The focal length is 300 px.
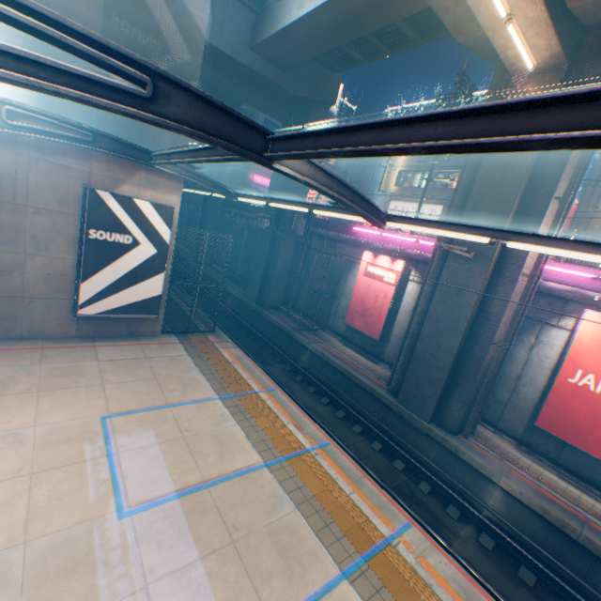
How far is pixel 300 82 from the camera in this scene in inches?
673

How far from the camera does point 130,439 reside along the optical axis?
24.2 feet

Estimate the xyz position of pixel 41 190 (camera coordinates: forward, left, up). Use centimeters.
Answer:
(948, 817, 348)

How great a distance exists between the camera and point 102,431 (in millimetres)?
7414

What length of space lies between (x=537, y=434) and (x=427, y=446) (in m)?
4.04

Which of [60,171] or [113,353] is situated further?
[113,353]

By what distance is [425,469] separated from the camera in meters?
11.2

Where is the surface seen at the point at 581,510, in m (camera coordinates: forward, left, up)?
(8.99, -8.42, -6.28)

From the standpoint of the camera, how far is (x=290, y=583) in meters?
5.24

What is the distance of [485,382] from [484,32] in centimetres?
1092

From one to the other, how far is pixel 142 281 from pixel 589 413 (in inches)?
628

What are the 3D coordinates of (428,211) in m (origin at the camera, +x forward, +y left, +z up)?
(29.39, -12.54, 8.68)

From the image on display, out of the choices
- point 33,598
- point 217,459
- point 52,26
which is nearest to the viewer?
point 52,26

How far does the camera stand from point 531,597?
7.36 meters

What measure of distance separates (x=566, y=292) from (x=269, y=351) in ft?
44.0

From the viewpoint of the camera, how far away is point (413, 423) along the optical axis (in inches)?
477

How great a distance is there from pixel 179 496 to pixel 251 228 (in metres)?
24.5

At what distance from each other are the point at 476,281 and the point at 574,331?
3.49 m

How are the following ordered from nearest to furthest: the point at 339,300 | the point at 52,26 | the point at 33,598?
the point at 52,26
the point at 33,598
the point at 339,300

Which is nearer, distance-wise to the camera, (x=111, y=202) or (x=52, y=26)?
(x=52, y=26)

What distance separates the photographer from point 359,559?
5.97m

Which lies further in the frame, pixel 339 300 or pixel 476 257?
pixel 339 300

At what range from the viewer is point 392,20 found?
10883 millimetres
